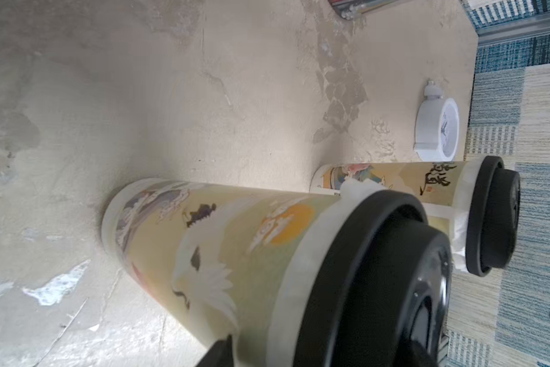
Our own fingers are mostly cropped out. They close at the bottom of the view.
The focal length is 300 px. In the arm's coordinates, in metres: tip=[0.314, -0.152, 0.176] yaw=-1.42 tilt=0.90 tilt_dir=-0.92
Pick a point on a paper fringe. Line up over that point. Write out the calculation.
Paper fringe: pixel (460, 228)
Where the gripper would land: (319, 357)
Offset right in the picture ≈ 0.158 m
Offset up in the picture ≈ 0.011 m
Picture right, in the arm's axes = (cos(yaw), sin(yaw)) = (cos(-1.42), sin(-1.42)) = (0.150, -0.989)
Picture up, in the arm's axes = (-sin(yaw), cos(yaw)) = (0.989, 0.150)
Move = offset right × picture right + offset up × picture up = 0.158 × (0.150, -0.989) + 0.011 × (0.989, 0.150) = (0.035, -0.155) m
Target = tip + move = (0.314, -0.152) + (0.035, -0.155) = (0.349, -0.307) m
Length of the move = √(0.035² + (-0.155)²) = 0.159 m
Lined up already (within 0.02 m)? 0.159 ≥ 0.02, so no
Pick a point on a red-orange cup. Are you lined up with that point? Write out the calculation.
Red-orange cup: pixel (228, 252)
Where the gripper would land: (319, 357)
Offset right in the picture ≈ -0.013 m
Offset up in the picture ≈ 0.029 m
Picture right, in the arm's axes = (cos(yaw), sin(yaw)) = (cos(-1.42), sin(-1.42)) = (0.150, -0.989)
Picture up, in the arm's axes = (-sin(yaw), cos(yaw)) = (0.989, 0.150)
Move = offset right × picture right + offset up × picture up = -0.013 × (0.150, -0.989) + 0.029 × (0.989, 0.150) = (0.027, 0.017) m
Target = tip + move = (0.314, -0.152) + (0.027, 0.017) = (0.341, -0.135) m
Length of the move = √(0.027² + 0.017²) = 0.032 m
Lined up (within 0.02 m)? 0.032 ≥ 0.02, so no
